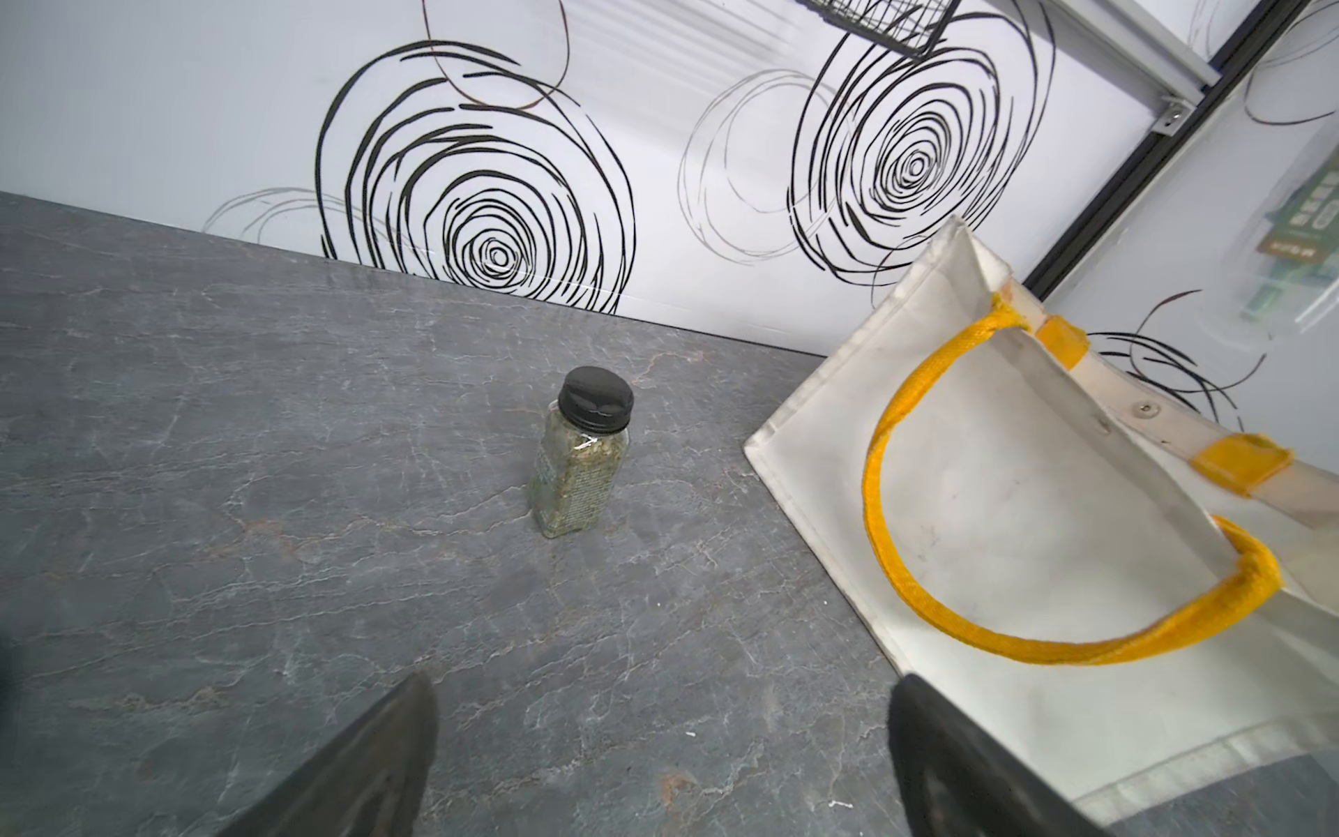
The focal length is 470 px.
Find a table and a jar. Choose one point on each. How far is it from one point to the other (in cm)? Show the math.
Table: at (289, 434), depth ~ 30.0 cm
Jar: at (579, 471), depth ~ 27.3 cm
Gap across the image ~ 19.2 cm
Depth gap = 30.0 - 27.3 = 2.7 cm
Straight-line distance = sqrt(gap across the image**2 + depth gap**2) = sqrt(19.2**2 + 2.7**2) = 19.4 cm
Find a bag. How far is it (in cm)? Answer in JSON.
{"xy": [1013, 471], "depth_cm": 30.9}
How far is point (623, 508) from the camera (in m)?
0.350
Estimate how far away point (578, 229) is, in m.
0.525
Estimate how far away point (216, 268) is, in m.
0.380
